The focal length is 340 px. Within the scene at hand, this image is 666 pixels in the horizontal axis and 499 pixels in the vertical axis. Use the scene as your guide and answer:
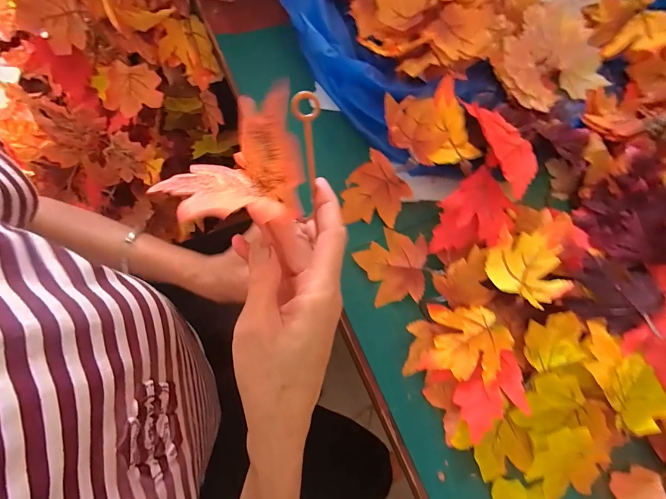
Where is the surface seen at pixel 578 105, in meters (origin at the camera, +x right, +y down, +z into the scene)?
(0.339, -0.200, 0.471)

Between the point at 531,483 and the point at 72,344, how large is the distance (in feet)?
1.333

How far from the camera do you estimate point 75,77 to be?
541 mm

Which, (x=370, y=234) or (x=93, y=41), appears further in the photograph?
(x=93, y=41)

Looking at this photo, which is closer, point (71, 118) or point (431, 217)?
point (431, 217)

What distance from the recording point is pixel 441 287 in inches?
14.09

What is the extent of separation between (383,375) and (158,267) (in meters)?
0.251

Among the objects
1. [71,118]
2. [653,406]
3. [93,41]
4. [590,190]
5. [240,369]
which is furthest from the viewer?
[93,41]

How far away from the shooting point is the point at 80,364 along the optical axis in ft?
0.636

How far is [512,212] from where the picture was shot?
1.323ft

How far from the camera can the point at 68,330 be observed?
0.641 ft

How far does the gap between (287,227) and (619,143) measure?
0.453m

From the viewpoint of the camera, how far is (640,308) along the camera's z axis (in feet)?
1.091

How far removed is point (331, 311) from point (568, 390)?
0.292 metres

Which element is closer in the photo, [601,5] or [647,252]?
[647,252]

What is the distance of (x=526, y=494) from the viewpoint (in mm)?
333

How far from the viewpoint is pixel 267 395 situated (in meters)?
0.190

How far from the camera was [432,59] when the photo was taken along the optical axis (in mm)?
380

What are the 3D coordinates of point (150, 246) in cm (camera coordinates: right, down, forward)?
(-17.8, -0.3, 33.3)

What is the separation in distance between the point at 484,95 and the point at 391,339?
0.348 metres

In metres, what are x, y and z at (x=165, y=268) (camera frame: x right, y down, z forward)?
(-0.159, 0.018, 0.324)

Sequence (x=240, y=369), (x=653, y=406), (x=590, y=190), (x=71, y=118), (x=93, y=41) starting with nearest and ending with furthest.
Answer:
(x=240, y=369) → (x=653, y=406) → (x=590, y=190) → (x=71, y=118) → (x=93, y=41)

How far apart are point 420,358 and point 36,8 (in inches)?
27.89
